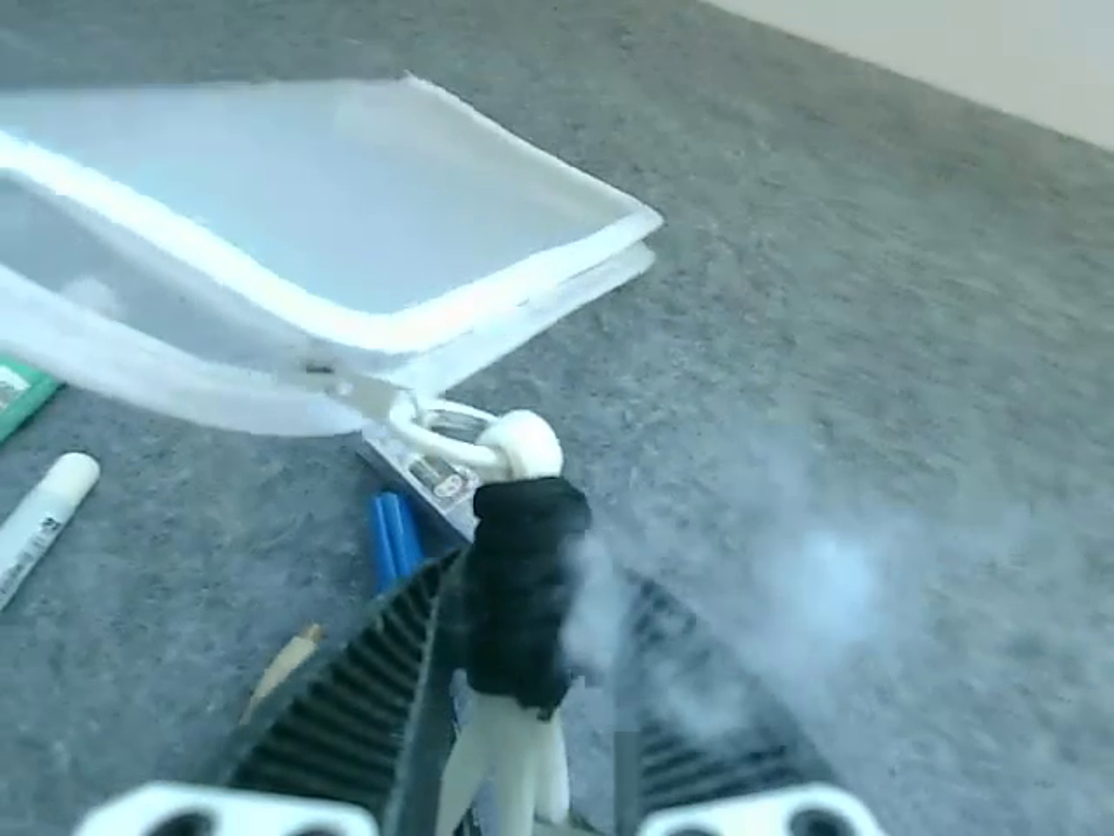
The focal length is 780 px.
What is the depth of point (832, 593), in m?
0.237
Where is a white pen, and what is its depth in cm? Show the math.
Position in the image: (32, 526)
Endpoints: (14, 510), (54, 540)
Span in pixels = √((54 − 14)² + (540 − 510)²) = 50 px
Real span ≈ 1.4 cm
Depth = focal length × real span / span in pixels = 780 × 1.4 / 50 = 21.8 cm
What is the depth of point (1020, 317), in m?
0.322
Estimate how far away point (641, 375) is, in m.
0.283
